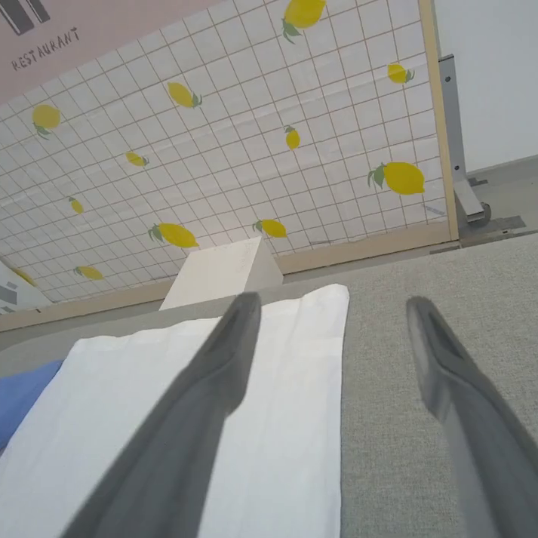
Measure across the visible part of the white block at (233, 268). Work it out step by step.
Real size ≈ 25.7 cm
Edges: (173, 282), (274, 260)
Size in the image = √((274 − 173)² + (282 − 260)²) = 103 px
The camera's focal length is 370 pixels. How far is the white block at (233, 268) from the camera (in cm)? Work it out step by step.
Depth = focal length × real size / size in the image = 370 × 25.7 / 103 = 92.3 cm
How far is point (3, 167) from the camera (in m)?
0.875
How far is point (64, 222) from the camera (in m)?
0.977
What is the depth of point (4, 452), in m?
0.352
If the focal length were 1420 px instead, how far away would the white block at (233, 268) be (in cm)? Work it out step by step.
Depth = focal length × real size / size in the image = 1420 × 25.7 / 103 = 354.3 cm
